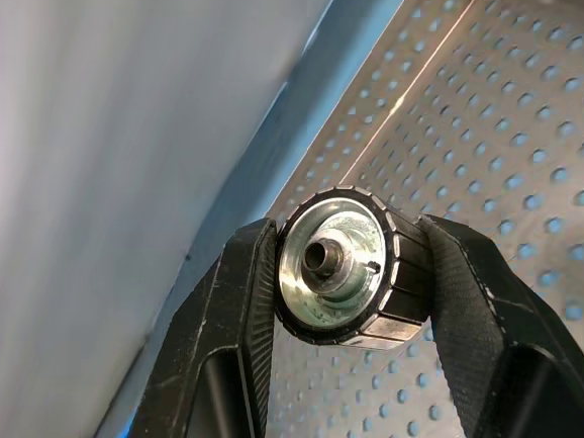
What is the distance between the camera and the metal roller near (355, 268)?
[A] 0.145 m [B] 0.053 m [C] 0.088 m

[C]

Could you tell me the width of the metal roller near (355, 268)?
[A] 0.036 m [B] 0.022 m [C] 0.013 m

[A]

